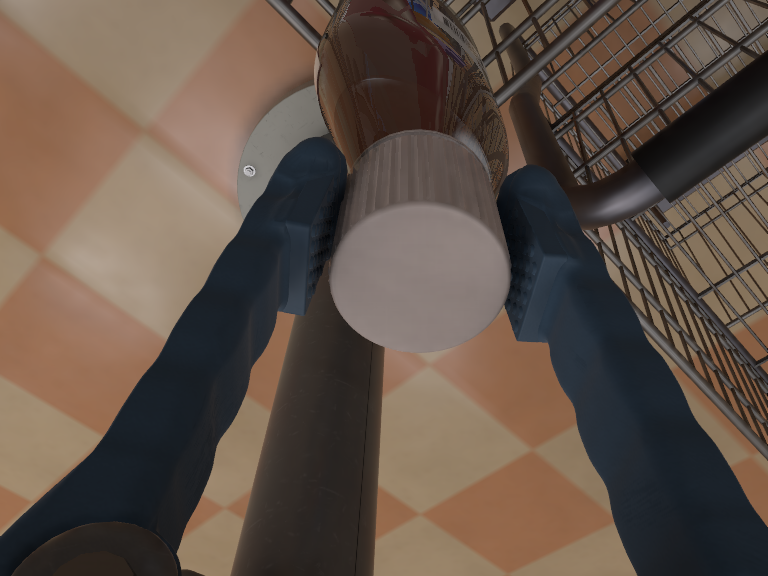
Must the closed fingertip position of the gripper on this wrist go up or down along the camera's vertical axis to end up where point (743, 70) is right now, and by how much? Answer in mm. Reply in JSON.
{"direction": "up", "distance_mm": 78}

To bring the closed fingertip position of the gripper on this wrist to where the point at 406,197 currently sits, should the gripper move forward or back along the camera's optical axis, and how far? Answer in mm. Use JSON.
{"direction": "back", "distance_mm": 39}

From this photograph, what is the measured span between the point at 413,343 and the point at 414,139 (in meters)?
0.053

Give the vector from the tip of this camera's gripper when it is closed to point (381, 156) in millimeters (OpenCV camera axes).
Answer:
(-10, -11, -14)

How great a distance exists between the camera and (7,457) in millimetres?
2007

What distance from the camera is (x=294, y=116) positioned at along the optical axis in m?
1.311

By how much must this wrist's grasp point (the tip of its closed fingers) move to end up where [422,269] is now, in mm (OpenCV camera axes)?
(-1, 18, -32)

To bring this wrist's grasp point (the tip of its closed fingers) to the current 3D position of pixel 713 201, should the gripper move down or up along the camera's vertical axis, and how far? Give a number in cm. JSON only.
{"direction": "up", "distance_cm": 5.9}

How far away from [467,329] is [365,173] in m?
0.047

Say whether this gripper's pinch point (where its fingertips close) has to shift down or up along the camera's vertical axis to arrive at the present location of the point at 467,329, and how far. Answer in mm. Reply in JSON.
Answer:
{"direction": "down", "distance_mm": 32}

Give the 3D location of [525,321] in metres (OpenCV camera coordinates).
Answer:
(0.033, 0.008, 0.149)

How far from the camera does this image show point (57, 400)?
1.859 meters

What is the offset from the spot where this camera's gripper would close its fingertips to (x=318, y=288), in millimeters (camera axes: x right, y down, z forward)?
(-113, 23, 834)

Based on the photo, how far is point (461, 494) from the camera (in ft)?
6.680

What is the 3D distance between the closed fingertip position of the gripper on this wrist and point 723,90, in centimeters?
19.9

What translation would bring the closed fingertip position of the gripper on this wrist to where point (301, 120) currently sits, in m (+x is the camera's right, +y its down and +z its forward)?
(-0.180, -0.324, 1.140)

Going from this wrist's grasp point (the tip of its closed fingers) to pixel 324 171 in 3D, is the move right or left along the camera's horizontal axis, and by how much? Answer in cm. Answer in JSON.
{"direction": "left", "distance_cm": 2.4}

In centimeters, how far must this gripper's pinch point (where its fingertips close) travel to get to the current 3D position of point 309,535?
53.8

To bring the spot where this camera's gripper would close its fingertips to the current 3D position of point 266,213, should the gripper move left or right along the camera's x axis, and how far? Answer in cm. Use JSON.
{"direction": "left", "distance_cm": 3.5}

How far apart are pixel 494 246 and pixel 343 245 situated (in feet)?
0.109
